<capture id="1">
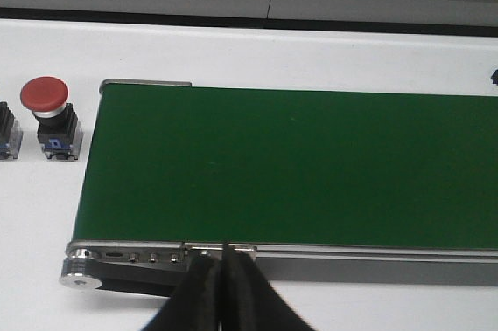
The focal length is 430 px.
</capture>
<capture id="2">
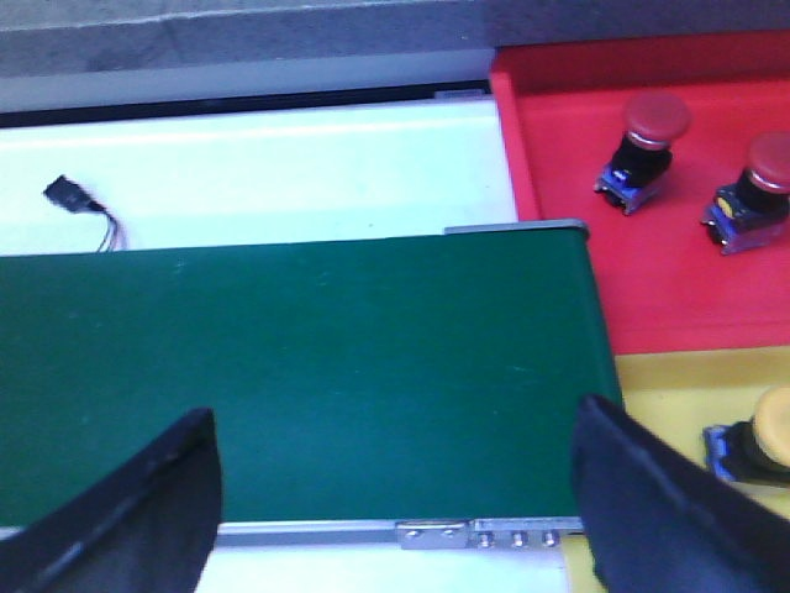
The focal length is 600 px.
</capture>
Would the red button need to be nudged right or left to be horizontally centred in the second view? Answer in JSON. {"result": "left"}
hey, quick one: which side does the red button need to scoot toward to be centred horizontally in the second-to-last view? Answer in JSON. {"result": "right"}
